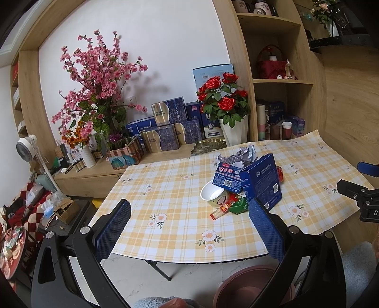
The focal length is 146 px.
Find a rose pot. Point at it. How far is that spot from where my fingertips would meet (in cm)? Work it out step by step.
Where the fingertips would meet: pixel (187, 195), depth ≈ 13.1 cm
Rose pot: pixel (234, 132), depth ≈ 74.8 cm
Forward = object depth − fingertip depth = 74.8 − 13.1 = 61.7 cm
Right of the fingertips ≈ 24.8 cm
Down from the fingertips ≈ -16.6 cm
Straight-line distance = √(forward² + right² + down²) = √(61.7² + 24.8² + (-16.6)²) = 68.5 cm
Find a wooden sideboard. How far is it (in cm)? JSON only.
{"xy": [94, 175], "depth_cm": 95.8}
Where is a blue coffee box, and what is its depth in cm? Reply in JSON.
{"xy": [262, 181], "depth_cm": 35.0}
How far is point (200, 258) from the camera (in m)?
0.295
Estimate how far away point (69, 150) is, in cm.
123.6
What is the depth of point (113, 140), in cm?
106.2
